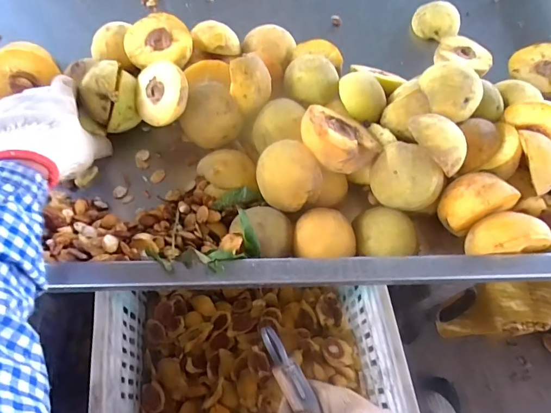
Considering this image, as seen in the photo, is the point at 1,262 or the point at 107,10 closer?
the point at 1,262

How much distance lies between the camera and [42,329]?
58.7 centimetres

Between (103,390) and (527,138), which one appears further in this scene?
(103,390)

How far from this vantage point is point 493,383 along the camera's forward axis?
2.363 feet

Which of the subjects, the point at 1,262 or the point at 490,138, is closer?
the point at 1,262

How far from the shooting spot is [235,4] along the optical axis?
0.560 metres

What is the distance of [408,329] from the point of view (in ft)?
2.230

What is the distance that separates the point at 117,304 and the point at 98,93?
0.261 meters

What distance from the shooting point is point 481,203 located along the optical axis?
1.149 feet

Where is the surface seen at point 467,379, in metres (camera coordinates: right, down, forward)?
(0.352, 0.318, 0.724)

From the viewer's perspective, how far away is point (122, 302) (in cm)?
52.7

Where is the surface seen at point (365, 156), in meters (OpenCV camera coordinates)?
(0.084, -0.047, 0.370)

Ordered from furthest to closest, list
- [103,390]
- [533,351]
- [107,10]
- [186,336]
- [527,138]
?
1. [533,351]
2. [186,336]
3. [107,10]
4. [103,390]
5. [527,138]

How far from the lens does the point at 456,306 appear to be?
62.7 cm

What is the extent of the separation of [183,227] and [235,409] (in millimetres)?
316

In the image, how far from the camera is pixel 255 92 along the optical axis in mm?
398

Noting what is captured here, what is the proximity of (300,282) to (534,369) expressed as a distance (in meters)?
0.649

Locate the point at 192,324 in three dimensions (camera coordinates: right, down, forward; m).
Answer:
(-0.133, 0.189, 0.630)

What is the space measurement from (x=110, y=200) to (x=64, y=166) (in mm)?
76

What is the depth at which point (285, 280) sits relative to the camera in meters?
0.326

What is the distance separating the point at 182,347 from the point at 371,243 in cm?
37.4

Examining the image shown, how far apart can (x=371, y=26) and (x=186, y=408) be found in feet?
1.962

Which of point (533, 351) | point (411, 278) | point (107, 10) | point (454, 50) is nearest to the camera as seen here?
point (411, 278)
